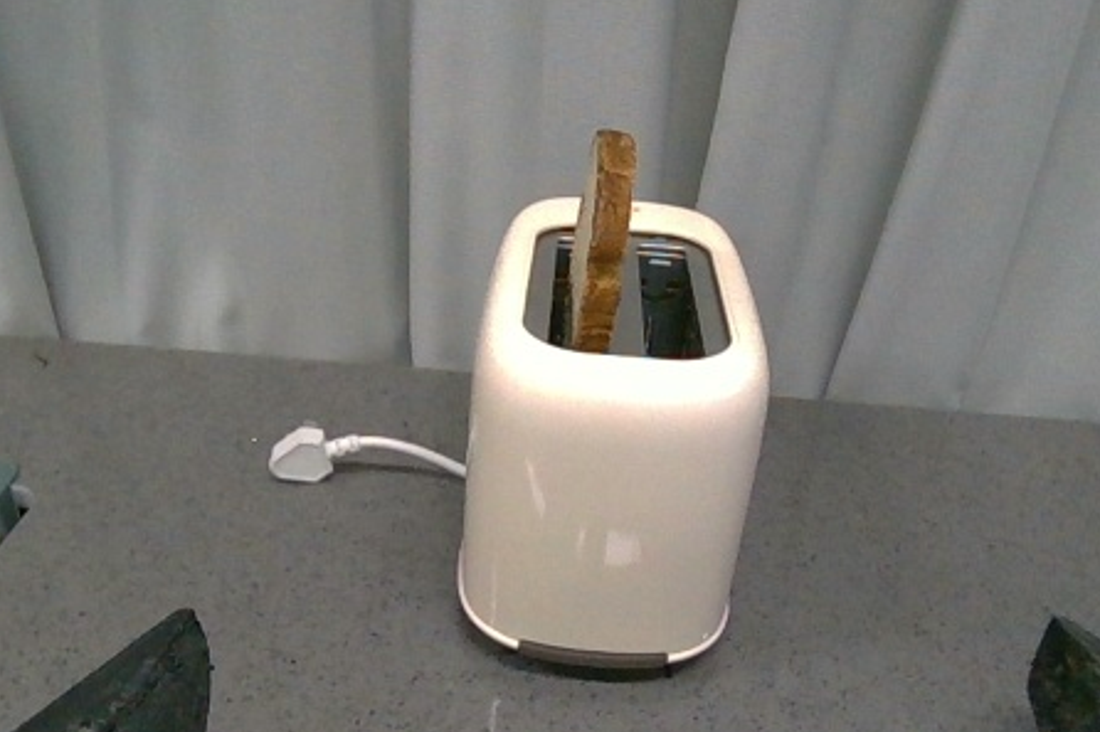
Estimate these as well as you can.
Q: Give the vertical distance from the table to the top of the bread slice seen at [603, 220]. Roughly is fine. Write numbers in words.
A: nine inches
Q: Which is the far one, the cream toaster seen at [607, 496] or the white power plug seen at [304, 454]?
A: the white power plug
